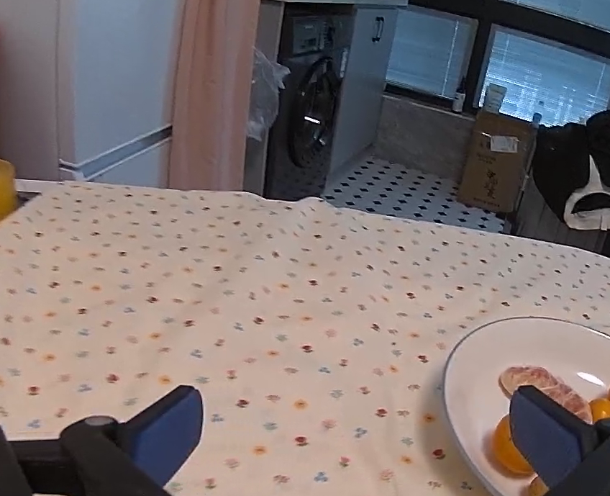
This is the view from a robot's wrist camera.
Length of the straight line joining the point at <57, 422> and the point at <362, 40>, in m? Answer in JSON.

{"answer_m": 2.252}

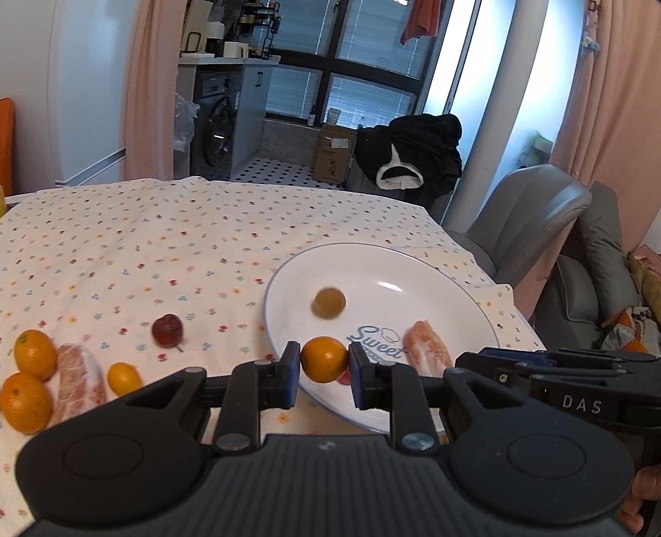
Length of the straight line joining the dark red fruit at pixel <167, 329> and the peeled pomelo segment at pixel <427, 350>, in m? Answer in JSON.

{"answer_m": 0.207}

